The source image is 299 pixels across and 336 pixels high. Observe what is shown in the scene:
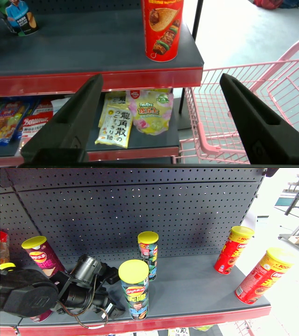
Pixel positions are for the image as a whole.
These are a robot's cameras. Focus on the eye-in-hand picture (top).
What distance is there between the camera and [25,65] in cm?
29.5

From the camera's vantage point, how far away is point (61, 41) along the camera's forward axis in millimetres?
360

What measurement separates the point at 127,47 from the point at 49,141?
0.290 m

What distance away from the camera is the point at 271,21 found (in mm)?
2317

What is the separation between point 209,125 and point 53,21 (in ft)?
3.762

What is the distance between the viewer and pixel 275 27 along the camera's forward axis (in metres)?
2.228

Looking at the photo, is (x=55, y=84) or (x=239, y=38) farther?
(x=239, y=38)

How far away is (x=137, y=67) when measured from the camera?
0.288 metres

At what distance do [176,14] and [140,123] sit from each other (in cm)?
48.2

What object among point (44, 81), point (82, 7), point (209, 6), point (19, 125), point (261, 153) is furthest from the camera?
point (209, 6)

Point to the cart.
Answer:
(208, 135)

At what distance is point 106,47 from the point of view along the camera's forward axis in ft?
1.102

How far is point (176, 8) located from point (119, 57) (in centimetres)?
14.3

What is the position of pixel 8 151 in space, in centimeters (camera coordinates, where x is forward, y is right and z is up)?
(59.0, -55.4, -26.2)

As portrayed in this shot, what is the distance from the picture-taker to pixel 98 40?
1.178ft

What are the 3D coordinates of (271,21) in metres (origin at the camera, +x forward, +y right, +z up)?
(2.326, 1.917, 1.005)

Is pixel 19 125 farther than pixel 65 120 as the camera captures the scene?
Yes

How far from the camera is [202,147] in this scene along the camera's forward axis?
15.94 inches
